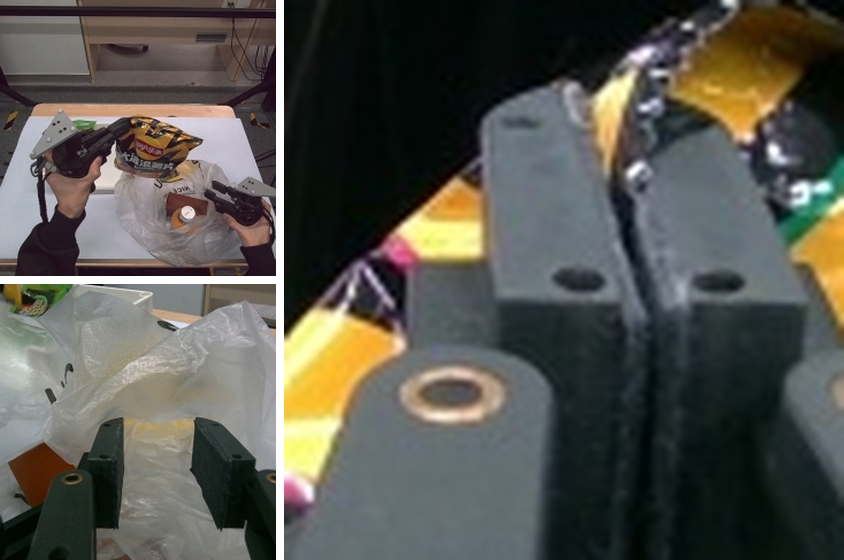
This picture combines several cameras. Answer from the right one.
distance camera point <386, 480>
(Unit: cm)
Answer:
It's 6.5 cm away.
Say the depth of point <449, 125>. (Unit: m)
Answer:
Depth: 1.638 m.
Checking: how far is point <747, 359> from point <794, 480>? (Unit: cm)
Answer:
About 1.2 cm, straight-line.
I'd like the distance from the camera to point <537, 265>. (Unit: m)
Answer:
Maybe 0.086 m.
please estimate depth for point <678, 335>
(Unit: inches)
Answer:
Around 3.3 in.
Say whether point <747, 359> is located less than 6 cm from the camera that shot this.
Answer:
no
